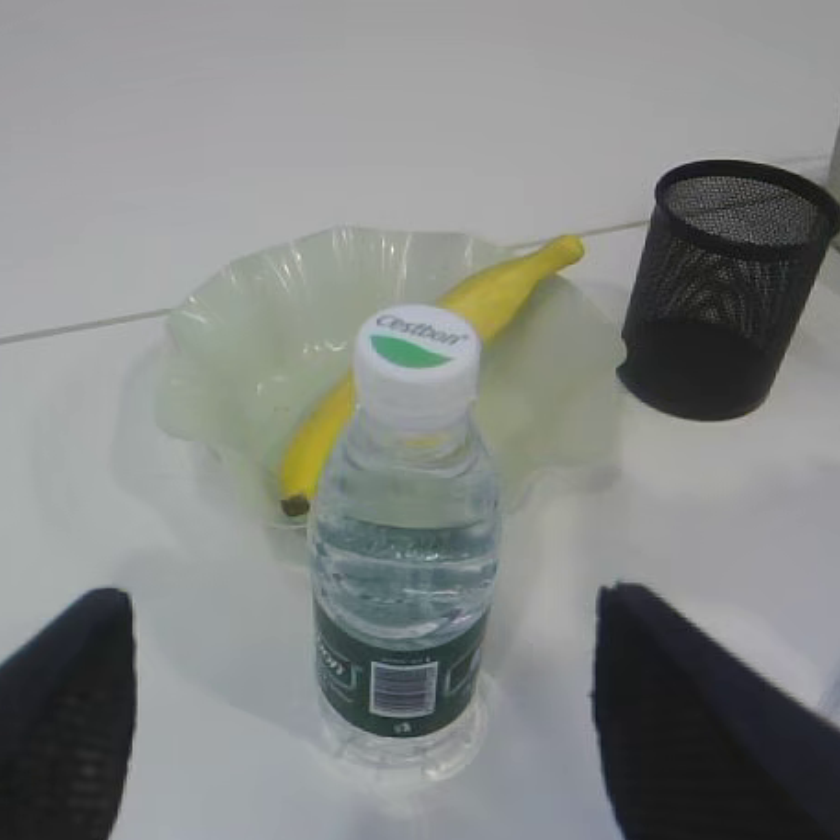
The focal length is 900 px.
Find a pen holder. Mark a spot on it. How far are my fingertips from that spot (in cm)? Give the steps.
Where the fingertips would meet: at (365, 648), depth ≈ 12.0 cm
Pen holder: at (726, 287), depth ≈ 41.4 cm
Forward = object depth - fingertip depth = 41.4 - 12.0 = 29.4 cm
Right of the fingertips ≈ 17.0 cm
Down from the fingertips ≈ -8.8 cm
Total distance = √(forward² + right² + down²) = √(29.4² + 17.0² + (-8.8)²) = 35.1 cm
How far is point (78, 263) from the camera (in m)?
0.567
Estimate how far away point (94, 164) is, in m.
0.659
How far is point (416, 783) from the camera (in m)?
0.324
